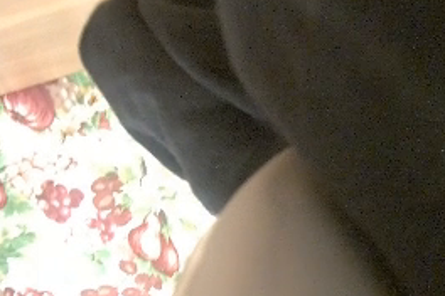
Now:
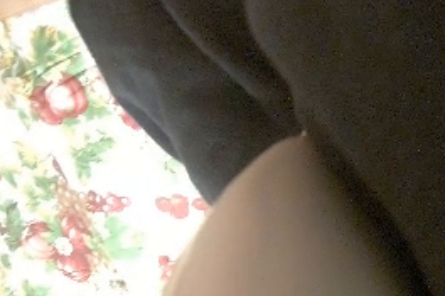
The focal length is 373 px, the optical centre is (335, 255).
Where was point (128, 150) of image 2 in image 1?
[52, 243]
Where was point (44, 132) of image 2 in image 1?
out of view
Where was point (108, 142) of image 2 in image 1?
[29, 236]
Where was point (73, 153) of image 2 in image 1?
out of view
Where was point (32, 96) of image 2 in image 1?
out of view
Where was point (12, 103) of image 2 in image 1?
out of view
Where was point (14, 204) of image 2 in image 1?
out of view
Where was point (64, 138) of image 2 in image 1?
out of view
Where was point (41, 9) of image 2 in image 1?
out of view
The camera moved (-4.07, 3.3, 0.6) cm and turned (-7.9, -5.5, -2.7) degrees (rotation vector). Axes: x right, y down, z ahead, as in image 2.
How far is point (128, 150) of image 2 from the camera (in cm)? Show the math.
In image 1: (52, 243)
Lens distortion: small, but non-square pixels can throw off triangulation
Depth ≈ 55.0 cm
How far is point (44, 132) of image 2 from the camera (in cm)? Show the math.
In image 1: out of view, so can't triangulate
Depth ≈ 53.8 cm
